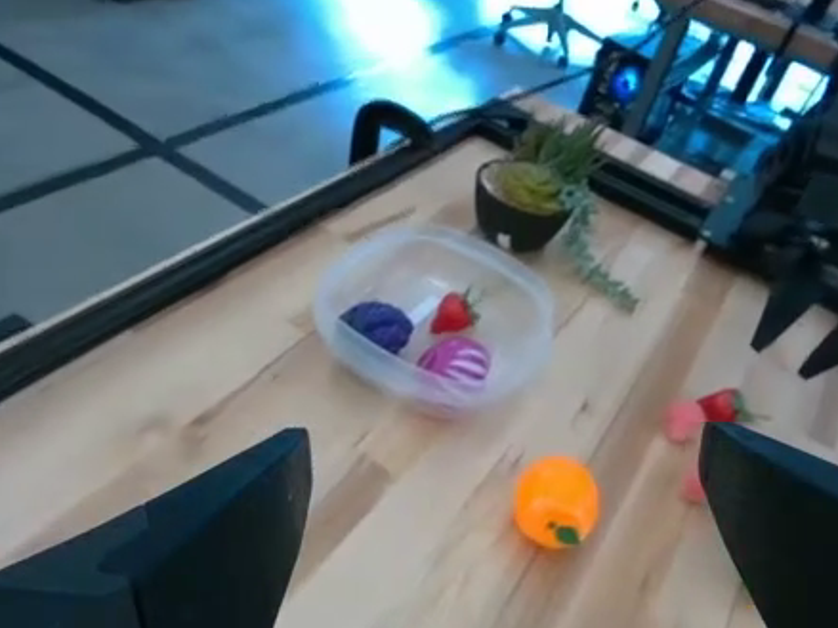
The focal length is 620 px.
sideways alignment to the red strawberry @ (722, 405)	Right by 20.7 centimeters
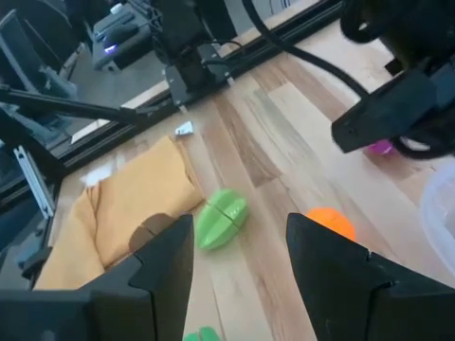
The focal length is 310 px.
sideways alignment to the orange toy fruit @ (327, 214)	Right by 9.5 centimeters
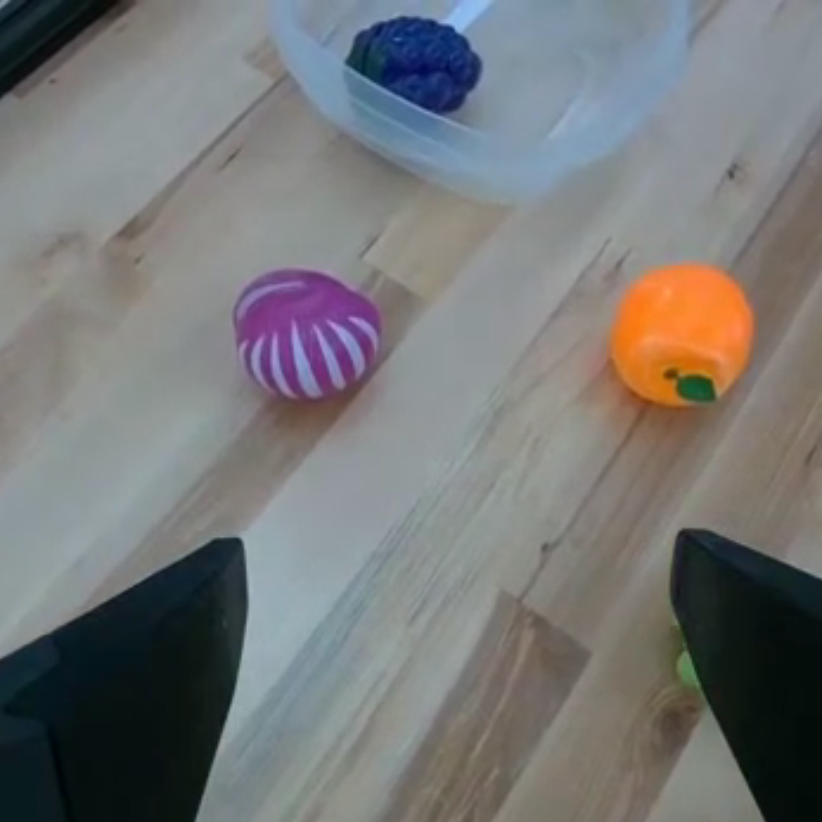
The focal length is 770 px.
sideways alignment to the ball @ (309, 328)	Left by 3.8 centimeters
